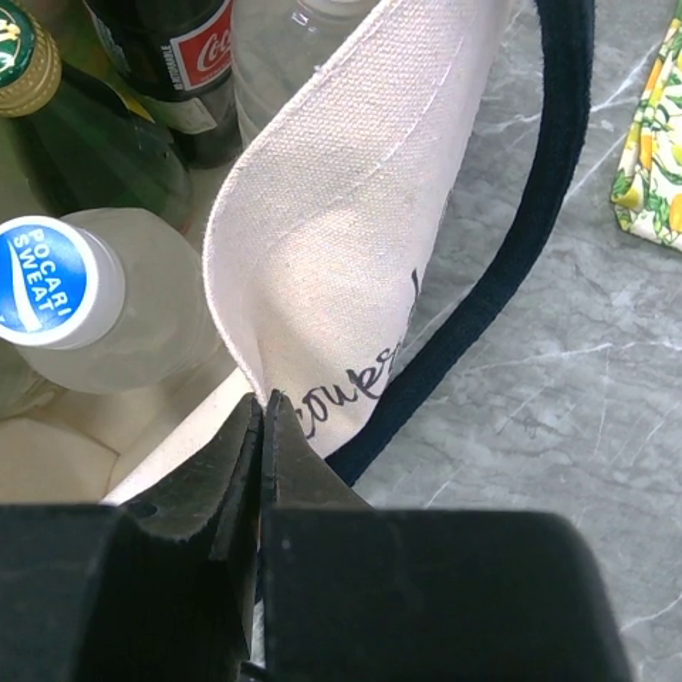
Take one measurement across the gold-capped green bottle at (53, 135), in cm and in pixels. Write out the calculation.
Actual span ≈ 4.3 cm
Edge pixels: (26, 168), (100, 81)
Span in pixels = √((100 − 26)² + (168 − 81)²) = 114 px
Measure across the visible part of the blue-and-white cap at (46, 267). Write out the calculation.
Actual span ≈ 2.9 cm
Edge pixels: (46, 218), (46, 347)
Span in pixels = 347 − 218 = 129 px
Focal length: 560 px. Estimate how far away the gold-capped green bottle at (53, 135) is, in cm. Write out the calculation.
Distance from the camera = focal length × actual span ÷ span in pixels = 560 × 4.3 ÷ 114 = 21.1 cm
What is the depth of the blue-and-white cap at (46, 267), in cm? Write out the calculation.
Distance from the camera = focal length × actual span ÷ span in pixels = 560 × 2.9 ÷ 129 = 12.6 cm
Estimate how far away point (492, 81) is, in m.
0.34
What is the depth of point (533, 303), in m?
0.34
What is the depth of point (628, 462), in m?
0.34
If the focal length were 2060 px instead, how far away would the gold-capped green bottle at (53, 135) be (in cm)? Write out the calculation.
Distance from the camera = focal length × actual span ÷ span in pixels = 2060 × 4.3 ÷ 114 = 77.7 cm
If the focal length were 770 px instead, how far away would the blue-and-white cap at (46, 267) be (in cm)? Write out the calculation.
Distance from the camera = focal length × actual span ÷ span in pixels = 770 × 2.9 ÷ 129 = 17.3 cm
